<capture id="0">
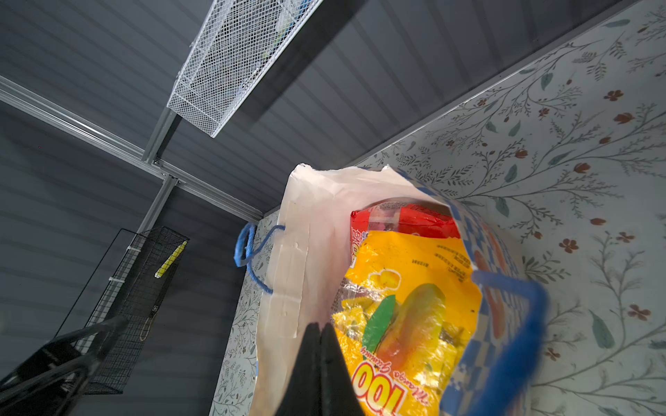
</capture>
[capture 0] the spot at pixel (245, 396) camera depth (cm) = 62
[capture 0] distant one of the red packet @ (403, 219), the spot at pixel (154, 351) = spot at pixel (154, 351)
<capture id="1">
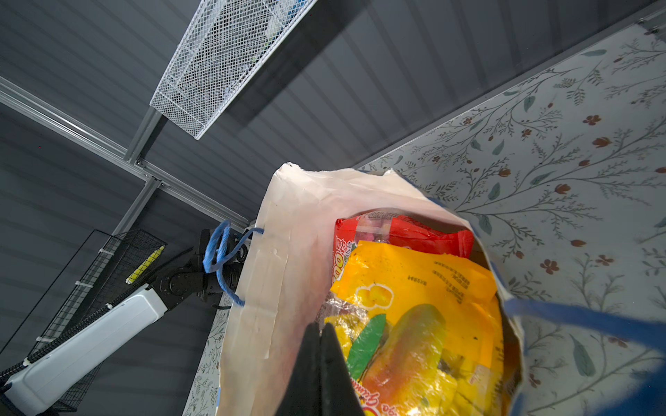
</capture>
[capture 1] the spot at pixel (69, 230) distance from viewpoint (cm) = 65
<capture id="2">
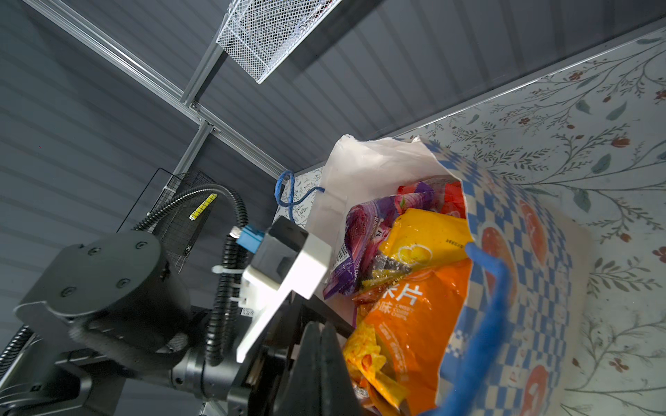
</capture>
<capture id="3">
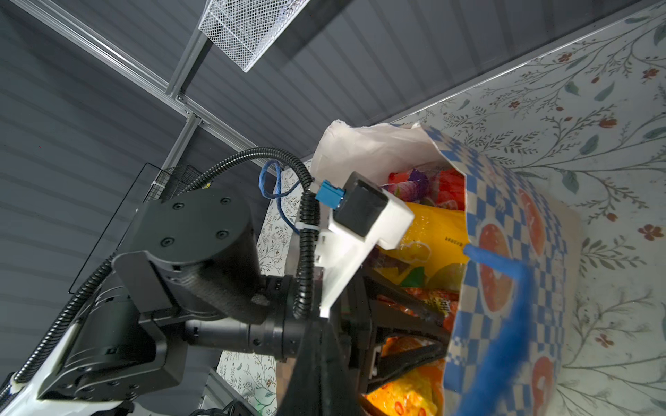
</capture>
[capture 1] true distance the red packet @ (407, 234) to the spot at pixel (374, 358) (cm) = 12
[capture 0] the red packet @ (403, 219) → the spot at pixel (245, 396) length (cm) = 65
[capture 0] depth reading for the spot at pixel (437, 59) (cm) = 48
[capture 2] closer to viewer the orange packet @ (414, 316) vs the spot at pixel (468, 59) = orange packet @ (414, 316)
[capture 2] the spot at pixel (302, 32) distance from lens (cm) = 39
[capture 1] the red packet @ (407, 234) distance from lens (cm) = 26
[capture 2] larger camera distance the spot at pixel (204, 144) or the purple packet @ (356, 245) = spot at pixel (204, 144)
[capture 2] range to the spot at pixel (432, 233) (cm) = 24
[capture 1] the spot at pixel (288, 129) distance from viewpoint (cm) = 64
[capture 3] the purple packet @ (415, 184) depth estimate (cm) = 28
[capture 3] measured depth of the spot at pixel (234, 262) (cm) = 13
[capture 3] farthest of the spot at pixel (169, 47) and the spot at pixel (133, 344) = spot at pixel (169, 47)
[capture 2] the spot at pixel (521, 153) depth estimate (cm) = 40
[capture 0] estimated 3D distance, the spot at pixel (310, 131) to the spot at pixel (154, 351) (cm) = 77
